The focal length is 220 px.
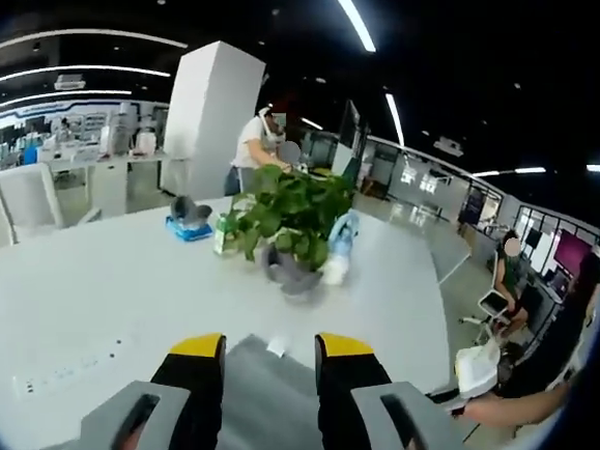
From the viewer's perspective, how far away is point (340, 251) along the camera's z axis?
58.5 cm

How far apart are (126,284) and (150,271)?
0.082 m

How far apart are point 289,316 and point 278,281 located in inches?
5.03

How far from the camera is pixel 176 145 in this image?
9.507ft

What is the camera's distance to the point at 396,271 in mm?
822

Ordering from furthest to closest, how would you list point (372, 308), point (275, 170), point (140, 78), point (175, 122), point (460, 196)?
point (460, 196) → point (140, 78) → point (175, 122) → point (275, 170) → point (372, 308)

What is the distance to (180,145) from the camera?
2.843 metres

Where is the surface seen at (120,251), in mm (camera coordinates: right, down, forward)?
(-508, 70, 469)

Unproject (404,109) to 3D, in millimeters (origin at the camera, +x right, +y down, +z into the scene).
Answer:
(2379, -2571, 4005)

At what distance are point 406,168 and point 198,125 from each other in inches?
207.14

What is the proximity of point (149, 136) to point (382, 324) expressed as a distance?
333.5cm

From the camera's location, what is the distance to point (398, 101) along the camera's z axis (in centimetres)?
372.5

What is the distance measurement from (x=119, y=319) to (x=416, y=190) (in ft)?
21.009

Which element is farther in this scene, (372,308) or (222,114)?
(222,114)

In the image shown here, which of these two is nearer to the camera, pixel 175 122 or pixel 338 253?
pixel 338 253

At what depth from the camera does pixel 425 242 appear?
4.582ft

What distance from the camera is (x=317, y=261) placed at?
0.533 m

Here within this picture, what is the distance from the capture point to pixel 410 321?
524 mm

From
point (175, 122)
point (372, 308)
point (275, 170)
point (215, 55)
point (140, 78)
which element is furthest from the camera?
point (140, 78)

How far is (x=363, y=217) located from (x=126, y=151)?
2984mm

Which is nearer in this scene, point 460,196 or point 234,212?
point 234,212

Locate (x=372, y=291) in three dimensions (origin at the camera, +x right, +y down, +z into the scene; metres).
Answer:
(0.229, 0.204, 0.637)

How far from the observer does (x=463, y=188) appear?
4.747 metres
